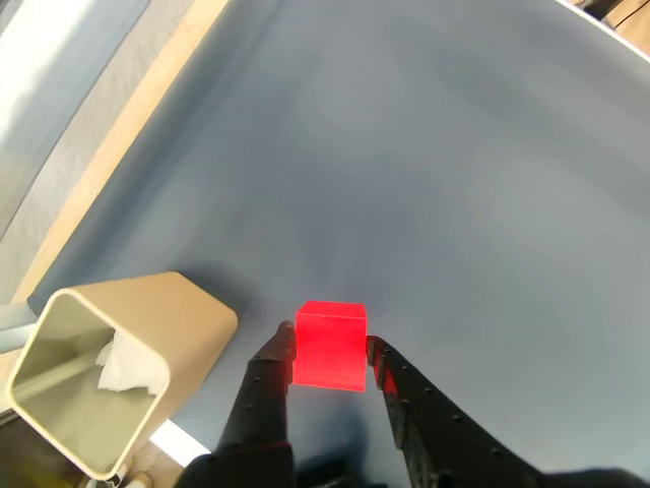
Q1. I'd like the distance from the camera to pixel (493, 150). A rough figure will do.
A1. approx. 237 mm

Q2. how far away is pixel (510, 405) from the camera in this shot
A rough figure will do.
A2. approx. 235 mm

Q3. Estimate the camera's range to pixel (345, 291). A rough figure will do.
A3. approx. 248 mm

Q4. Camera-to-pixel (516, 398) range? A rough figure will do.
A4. approx. 234 mm

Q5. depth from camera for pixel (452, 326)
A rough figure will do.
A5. approx. 240 mm

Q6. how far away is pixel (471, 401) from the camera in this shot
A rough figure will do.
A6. approx. 238 mm

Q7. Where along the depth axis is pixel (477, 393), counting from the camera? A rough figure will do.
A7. approx. 237 mm

